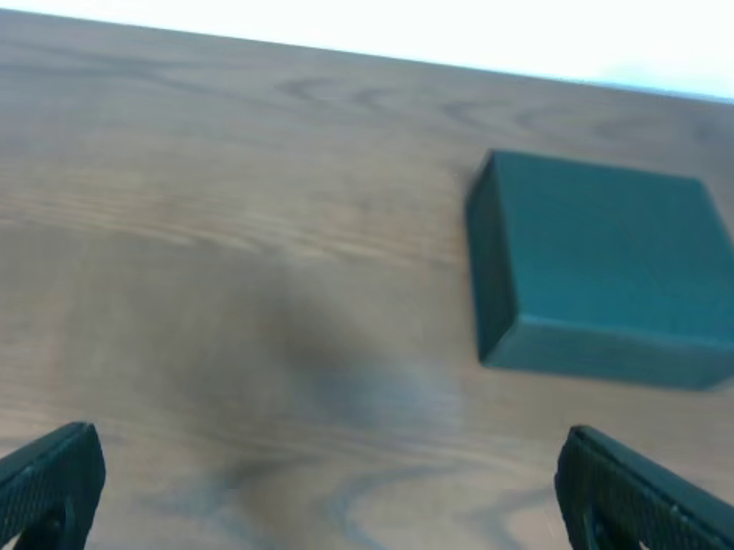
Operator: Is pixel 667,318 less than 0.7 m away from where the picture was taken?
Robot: Yes.
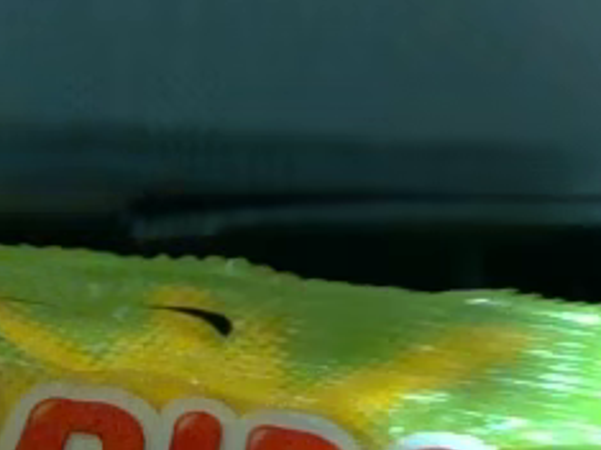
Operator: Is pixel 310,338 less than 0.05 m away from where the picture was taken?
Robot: No.
